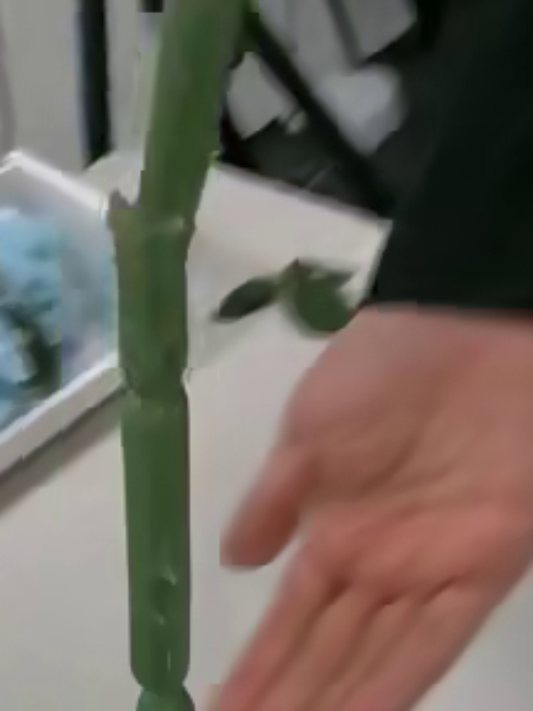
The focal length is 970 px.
Query: Measure how much further back pixel (334, 203) is relative to pixel (267, 208).
Result: 147.1 cm
Query: Which is closer to the camera if you compare pixel (302, 336) and pixel (302, 206)?
Result: pixel (302, 336)
Query: What depth does the camera see pixel (309, 351) at?
Result: 69.2 cm
